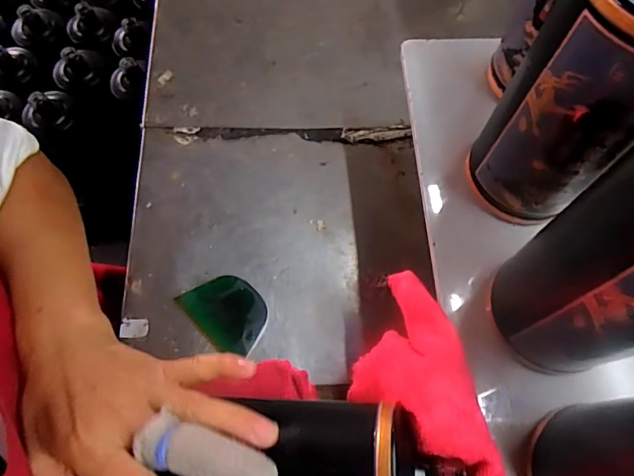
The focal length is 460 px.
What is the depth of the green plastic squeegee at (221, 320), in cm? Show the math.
Endpoints: (189, 290), (246, 356)
Actual size ≈ 7.9 cm
Apparent size = √((246 - 189)² + (356 - 290)²) = 87 px
Depth = focal length · actual size / apparent size = 460 · 7.9 / 87 = 41.8 cm
